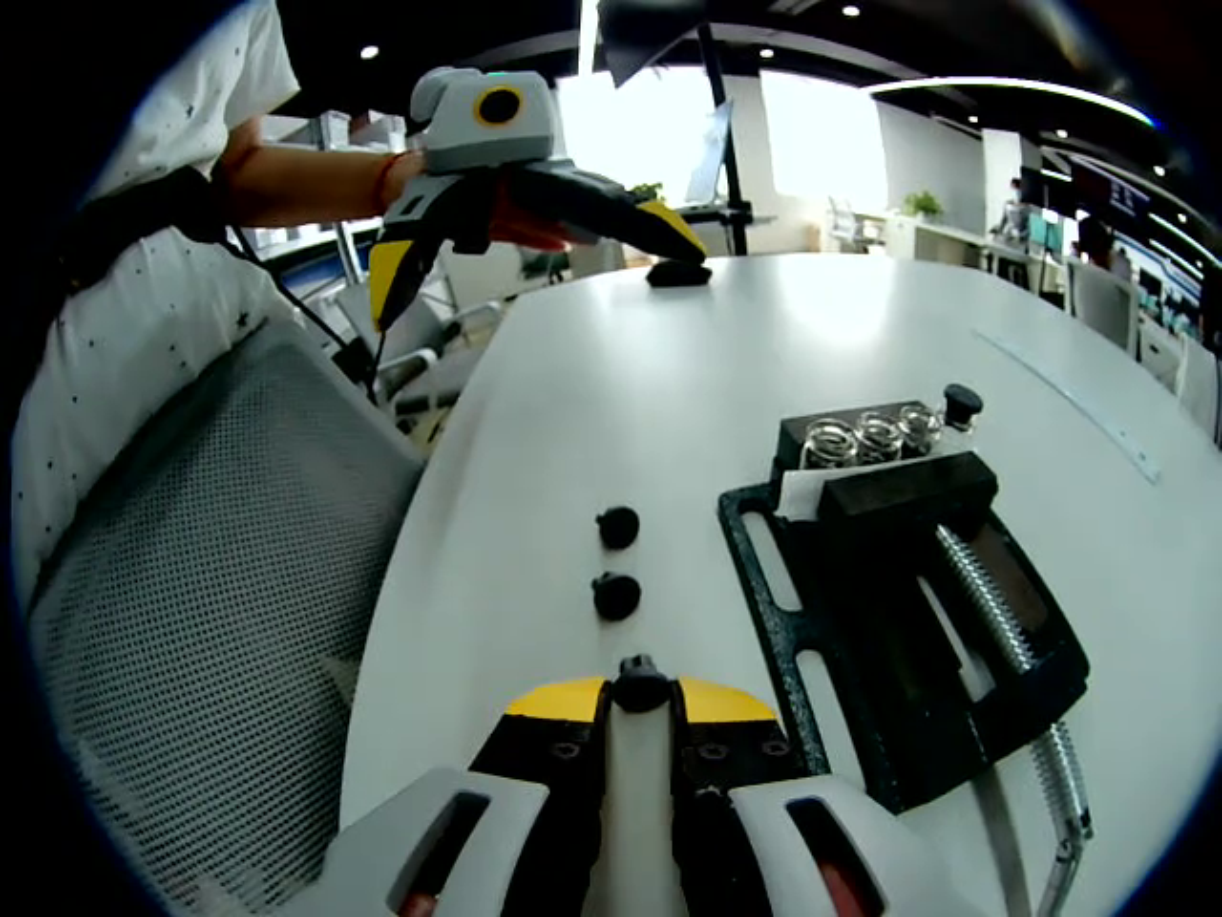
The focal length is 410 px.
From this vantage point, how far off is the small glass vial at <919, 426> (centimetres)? 13.0 centimeters
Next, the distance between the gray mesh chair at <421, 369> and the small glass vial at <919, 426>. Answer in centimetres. 160.5 centimeters
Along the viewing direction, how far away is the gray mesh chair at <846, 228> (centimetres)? 308.6 centimeters
